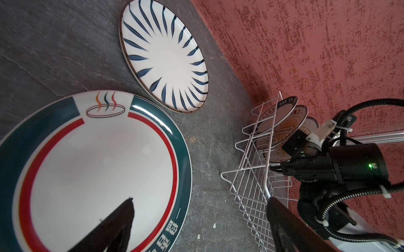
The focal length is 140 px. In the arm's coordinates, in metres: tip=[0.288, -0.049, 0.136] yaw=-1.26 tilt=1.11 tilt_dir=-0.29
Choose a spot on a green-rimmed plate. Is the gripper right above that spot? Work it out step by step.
Green-rimmed plate: pixel (87, 163)
Going straight down, the gripper lands at: (124, 198)
Error right in the picture ≈ -0.042 m
Error up in the picture ≈ 0.032 m
Picture right, in the arm's axes = (cos(yaw), sin(yaw)) = (cos(-1.26), sin(-1.26)) = (0.306, -0.952)
Picture up, in the arm's axes = (-sin(yaw), cos(yaw)) = (0.952, 0.306)
Move = error right × picture right + error up × picture up = -0.042 × (0.306, -0.952) + 0.032 × (0.952, 0.306) = (0.018, 0.050) m
Goal = tip + move = (0.288, -0.049) + (0.018, 0.050) = (0.306, 0.001) m
Distance to move = √(0.018² + 0.050²) = 0.053 m
Lined up (within 0.02 m)? 0.053 ≥ 0.02, so no
